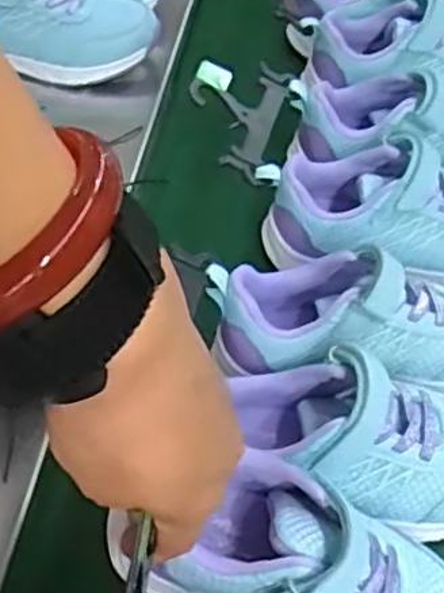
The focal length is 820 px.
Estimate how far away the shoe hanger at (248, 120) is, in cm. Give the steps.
Edge pixels: (263, 62), (227, 165)
True size ≈ 7.1 cm
Apparent size = √((263 − 227)² + (165 − 62)²) = 109 px
Distance = focal length × true size ÷ apparent size = 820 × 7.1 ÷ 109 = 53.4 cm
